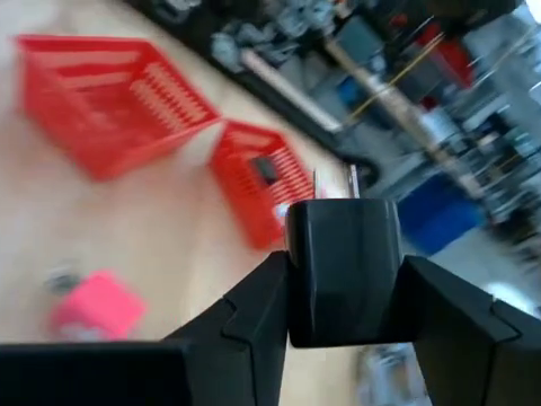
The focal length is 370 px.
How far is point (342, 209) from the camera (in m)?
0.098
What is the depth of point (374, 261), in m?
0.094
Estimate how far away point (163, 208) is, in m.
0.336
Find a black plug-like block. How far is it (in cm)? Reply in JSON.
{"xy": [344, 230], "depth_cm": 9.5}
